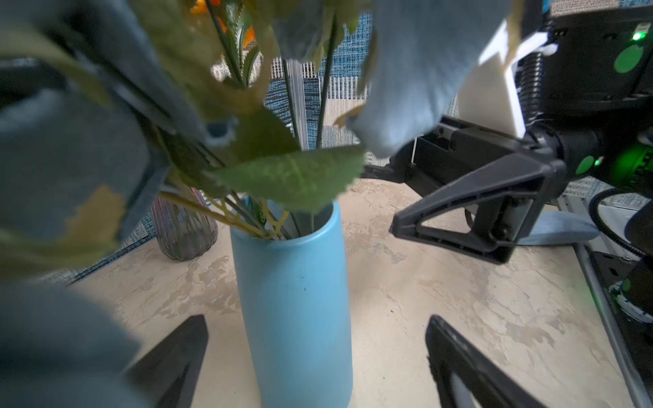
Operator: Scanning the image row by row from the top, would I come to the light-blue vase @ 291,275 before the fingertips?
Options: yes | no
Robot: yes
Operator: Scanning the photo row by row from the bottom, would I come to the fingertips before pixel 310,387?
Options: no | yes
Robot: no
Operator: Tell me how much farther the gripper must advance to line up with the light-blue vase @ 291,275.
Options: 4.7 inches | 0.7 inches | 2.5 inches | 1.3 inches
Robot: 1.3 inches
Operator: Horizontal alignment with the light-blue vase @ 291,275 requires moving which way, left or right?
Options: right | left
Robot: left
